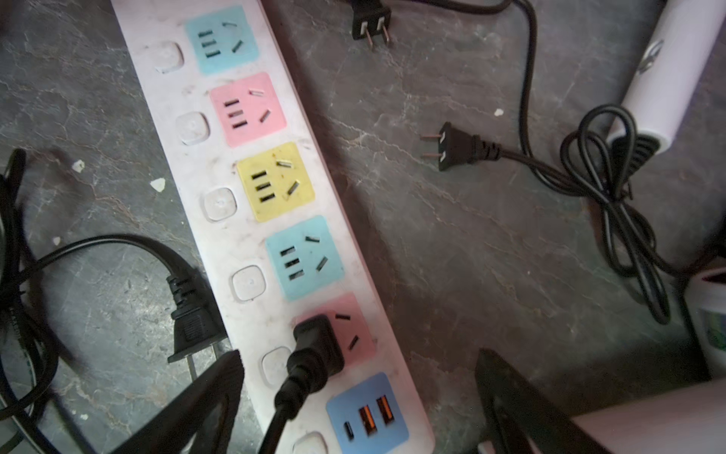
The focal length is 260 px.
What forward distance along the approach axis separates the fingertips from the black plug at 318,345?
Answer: 17 millimeters
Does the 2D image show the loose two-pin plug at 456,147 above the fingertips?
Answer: yes
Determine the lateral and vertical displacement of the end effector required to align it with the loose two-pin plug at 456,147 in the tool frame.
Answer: 63 millimeters right and 54 millimeters up
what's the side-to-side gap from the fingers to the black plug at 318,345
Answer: 19 millimeters left
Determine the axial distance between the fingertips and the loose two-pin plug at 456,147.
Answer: 108 millimeters
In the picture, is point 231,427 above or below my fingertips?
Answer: below
